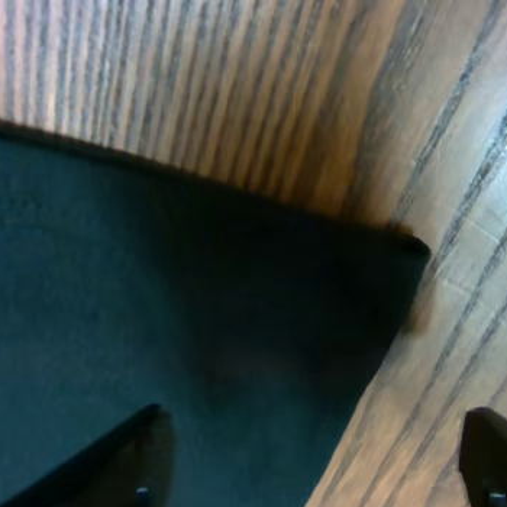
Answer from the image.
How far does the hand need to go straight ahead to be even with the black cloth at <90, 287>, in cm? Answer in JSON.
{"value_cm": 2.2}
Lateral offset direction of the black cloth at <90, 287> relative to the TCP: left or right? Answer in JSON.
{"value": "left"}
